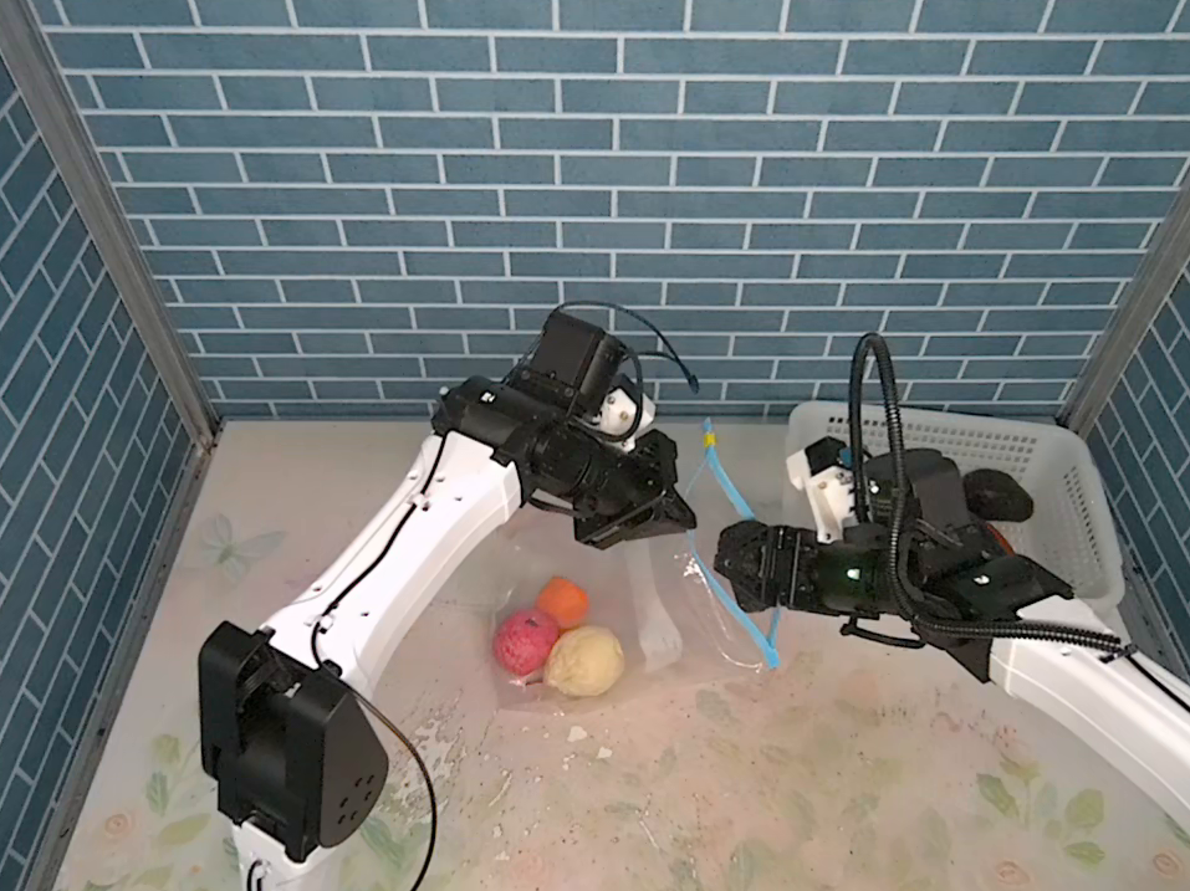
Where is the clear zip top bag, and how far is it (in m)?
(578, 623), 0.961 m
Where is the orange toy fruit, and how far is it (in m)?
(568, 605), 0.985 m
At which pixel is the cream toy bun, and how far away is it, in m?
(582, 661), 0.941 m
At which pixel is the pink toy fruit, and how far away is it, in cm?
(522, 643), 94.6 cm
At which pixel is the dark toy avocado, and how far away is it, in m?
(991, 493), 1.092 m
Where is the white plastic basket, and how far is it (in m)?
(1074, 542), 1.035 m
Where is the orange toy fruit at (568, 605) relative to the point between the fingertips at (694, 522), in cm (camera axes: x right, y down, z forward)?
-11.9, 9.3, 17.1
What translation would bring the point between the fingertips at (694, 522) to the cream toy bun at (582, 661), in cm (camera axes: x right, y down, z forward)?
-10.3, 14.6, 12.7
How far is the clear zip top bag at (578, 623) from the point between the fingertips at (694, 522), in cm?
21.2
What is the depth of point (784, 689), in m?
0.986
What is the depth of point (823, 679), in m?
0.997
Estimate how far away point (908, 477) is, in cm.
63.9
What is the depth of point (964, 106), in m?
0.933
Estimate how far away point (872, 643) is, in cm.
69.5
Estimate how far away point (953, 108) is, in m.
0.937
